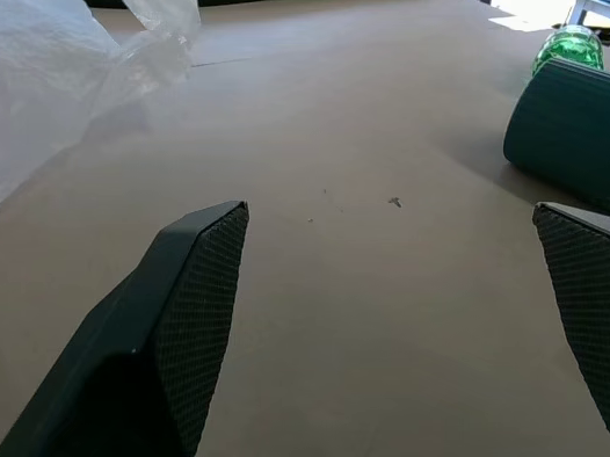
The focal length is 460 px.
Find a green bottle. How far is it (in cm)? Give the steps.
Pixel: (574, 44)
Endpoints: (541, 51), (601, 46)
Span in pixels = sqrt((601 - 541)^2 + (51 - 46)^2) = 60 px
Physical span: about 5.0 cm
Depth = focal length * physical span / span in pixels = 460 * 5.0 / 60 = 38.3 cm
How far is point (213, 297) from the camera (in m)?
0.079
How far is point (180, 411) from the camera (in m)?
0.065
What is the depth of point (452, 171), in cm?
26.5
